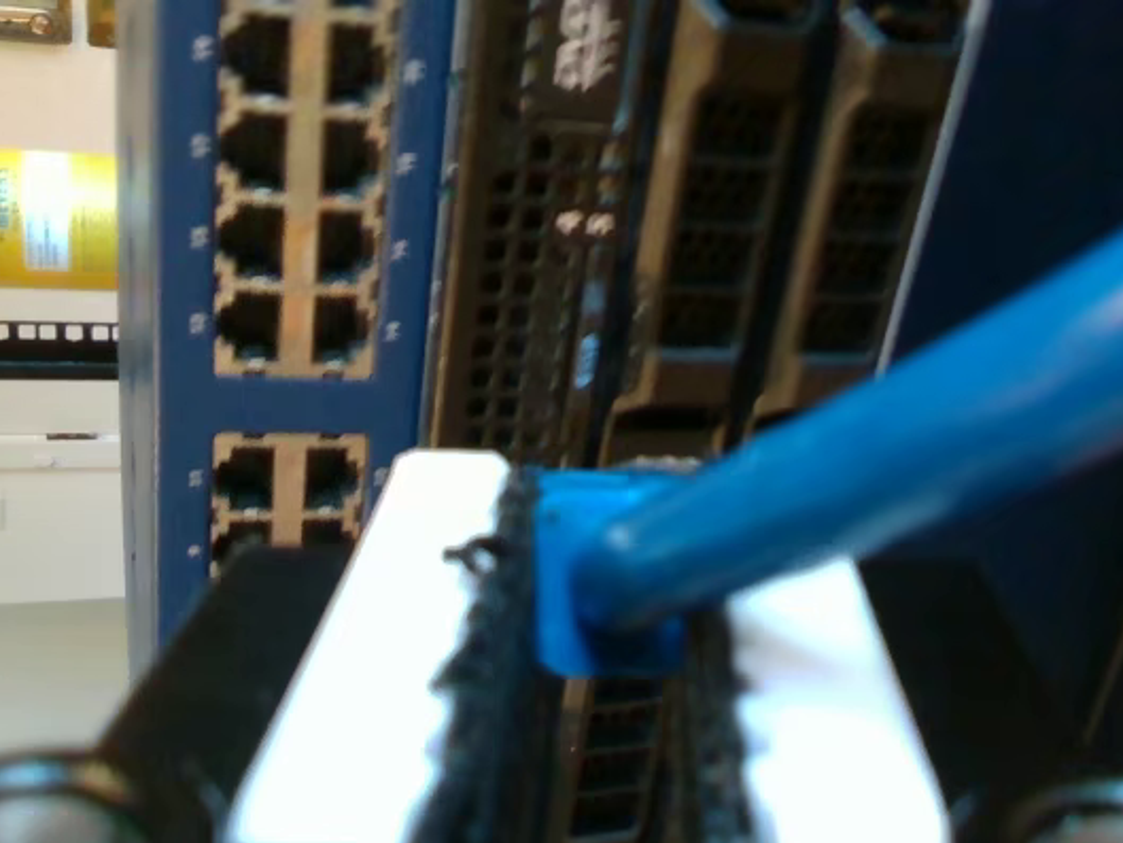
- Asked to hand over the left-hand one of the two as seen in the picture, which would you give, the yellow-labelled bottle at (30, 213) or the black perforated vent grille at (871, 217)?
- the yellow-labelled bottle
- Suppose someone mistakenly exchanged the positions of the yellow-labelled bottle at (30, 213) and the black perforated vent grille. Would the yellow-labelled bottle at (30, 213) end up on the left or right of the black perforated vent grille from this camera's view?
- right
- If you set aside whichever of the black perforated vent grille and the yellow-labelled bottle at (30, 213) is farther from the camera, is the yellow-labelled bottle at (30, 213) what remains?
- no
